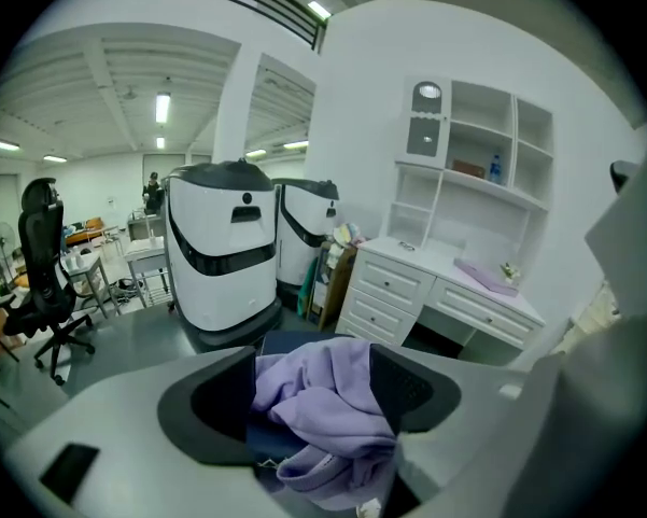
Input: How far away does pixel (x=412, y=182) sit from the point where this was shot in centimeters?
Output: 111.5 centimeters.
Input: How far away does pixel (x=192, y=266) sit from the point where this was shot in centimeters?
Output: 61.9 centimeters.
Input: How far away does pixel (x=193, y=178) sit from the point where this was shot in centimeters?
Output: 50.8 centimeters.
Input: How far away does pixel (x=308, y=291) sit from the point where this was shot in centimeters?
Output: 120.7 centimeters.
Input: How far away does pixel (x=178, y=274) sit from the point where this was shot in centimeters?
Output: 65.8 centimeters.
